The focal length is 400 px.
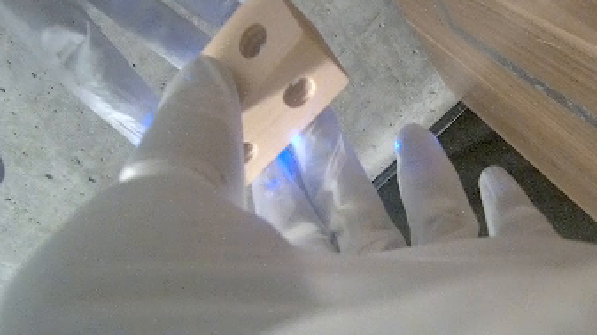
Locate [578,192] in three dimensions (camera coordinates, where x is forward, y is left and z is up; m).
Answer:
(0.438, -0.348, -0.026)

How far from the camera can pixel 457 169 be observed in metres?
0.690

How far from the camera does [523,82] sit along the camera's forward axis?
37.3 cm

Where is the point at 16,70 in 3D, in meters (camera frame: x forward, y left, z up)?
(0.647, 0.374, 0.115)

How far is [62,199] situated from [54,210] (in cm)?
2.7

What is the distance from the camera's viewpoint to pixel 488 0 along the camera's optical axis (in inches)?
12.95

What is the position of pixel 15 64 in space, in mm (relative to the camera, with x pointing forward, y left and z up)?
(643, 373, 121)

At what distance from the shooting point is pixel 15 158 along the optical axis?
2.328 feet

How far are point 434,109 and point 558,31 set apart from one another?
0.595 meters

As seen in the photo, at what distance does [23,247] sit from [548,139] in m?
0.862

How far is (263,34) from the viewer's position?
0.415 feet

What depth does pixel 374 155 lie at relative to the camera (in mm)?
864

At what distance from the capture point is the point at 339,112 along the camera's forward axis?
31.09 inches

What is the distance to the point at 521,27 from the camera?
30.2 cm

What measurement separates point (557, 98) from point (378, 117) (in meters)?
0.497

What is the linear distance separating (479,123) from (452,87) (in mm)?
77

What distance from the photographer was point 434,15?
501 mm
